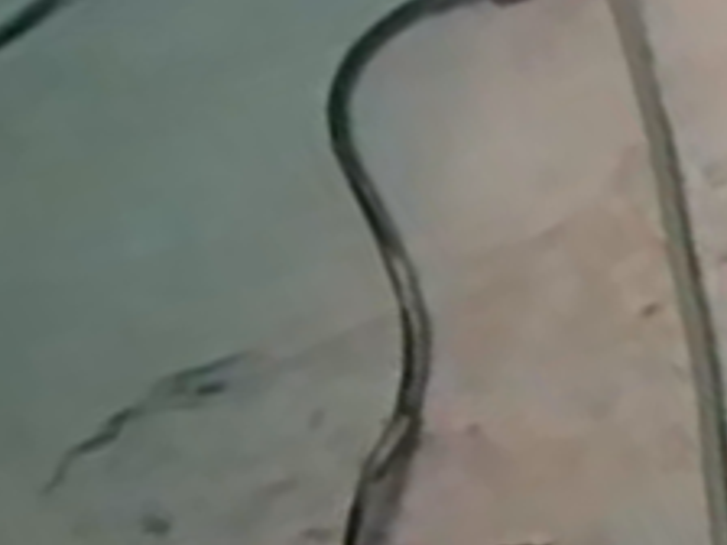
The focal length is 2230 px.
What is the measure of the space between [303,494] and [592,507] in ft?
0.29

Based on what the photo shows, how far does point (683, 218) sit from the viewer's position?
762mm

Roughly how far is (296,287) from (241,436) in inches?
2.66

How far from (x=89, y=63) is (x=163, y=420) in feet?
0.65

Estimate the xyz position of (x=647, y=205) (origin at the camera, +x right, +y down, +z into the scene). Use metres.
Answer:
(0.098, -0.023, 0.767)

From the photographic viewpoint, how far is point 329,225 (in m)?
0.77

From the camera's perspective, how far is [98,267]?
30.22 inches

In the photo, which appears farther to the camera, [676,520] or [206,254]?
[206,254]

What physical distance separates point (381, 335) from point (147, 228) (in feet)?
0.33

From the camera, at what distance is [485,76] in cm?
83.3

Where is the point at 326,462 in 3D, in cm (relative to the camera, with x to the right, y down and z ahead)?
(-1.2, 5.9, 69.2)

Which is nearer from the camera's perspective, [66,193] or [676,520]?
[676,520]

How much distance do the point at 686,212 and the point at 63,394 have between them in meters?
0.22

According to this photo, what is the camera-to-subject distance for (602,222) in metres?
0.76

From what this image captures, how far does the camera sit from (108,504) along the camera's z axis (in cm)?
68.7

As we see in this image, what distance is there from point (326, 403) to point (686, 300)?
12.4cm

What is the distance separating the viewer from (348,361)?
730 millimetres

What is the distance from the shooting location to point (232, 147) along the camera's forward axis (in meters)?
0.81

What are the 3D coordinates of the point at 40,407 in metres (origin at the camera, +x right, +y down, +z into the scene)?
(-0.105, 0.044, 0.723)

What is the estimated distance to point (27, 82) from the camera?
33.68 inches
